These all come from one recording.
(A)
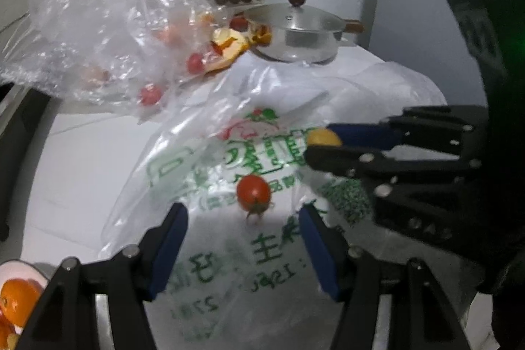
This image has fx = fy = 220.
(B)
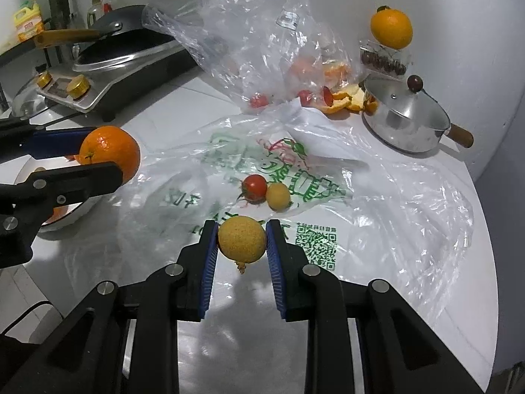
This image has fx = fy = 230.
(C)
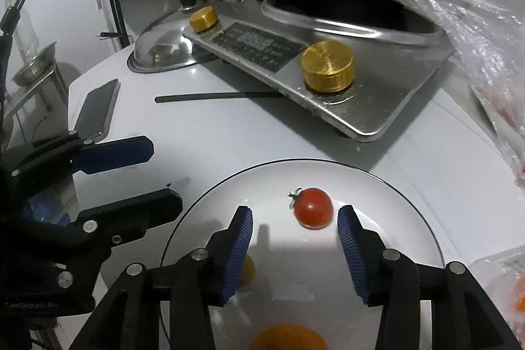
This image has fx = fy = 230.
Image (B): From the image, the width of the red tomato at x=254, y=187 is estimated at 25 mm.
